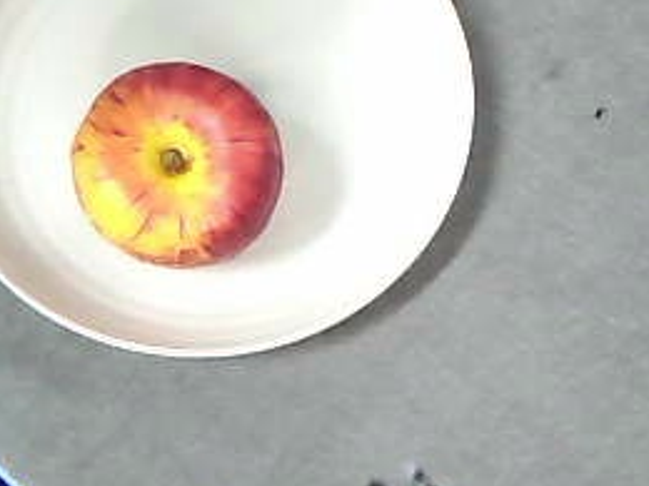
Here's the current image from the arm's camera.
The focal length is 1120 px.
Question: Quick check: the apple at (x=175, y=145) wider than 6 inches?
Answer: No

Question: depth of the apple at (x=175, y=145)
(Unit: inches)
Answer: 14.7 inches

